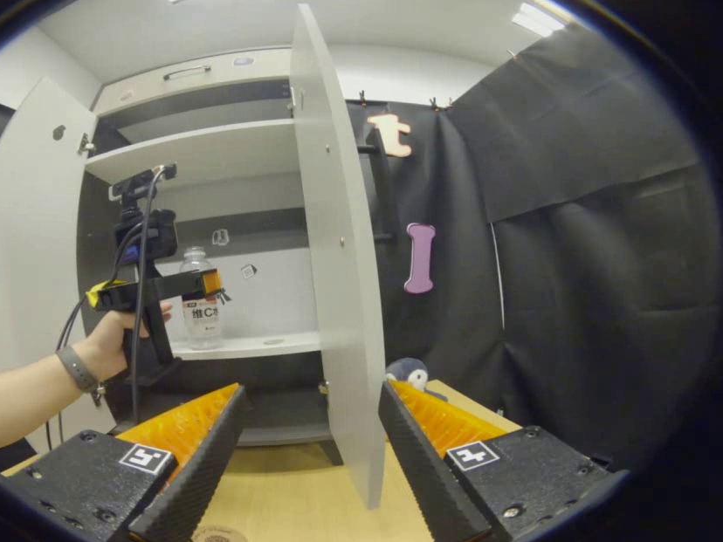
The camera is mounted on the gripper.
Which is closer to the camera if you compare the small plush toy at [409, 372] and the spot at [356, 126]? Answer in JSON. -> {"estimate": "small plush toy at [409, 372]"}
What's the camera's distance to the bottle at [199, 308]? [m] Answer in JSON. -> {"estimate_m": 0.411}
Relative to the camera, is the spot at [263, 216] nearer than the spot at [290, 449]? Answer in JSON. -> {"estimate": false}
Roughly how far is the bottle at [199, 308] from the spot at [395, 109] in the actual scene? [m] Answer in JSON. -> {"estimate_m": 1.208}
Depth of the spot at [428, 204] from the viewer? [m] Answer in JSON. -> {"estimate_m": 1.057}
what is distance of the spot at [230, 372] to the camera
[m] Answer in JSON. -> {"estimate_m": 0.654}
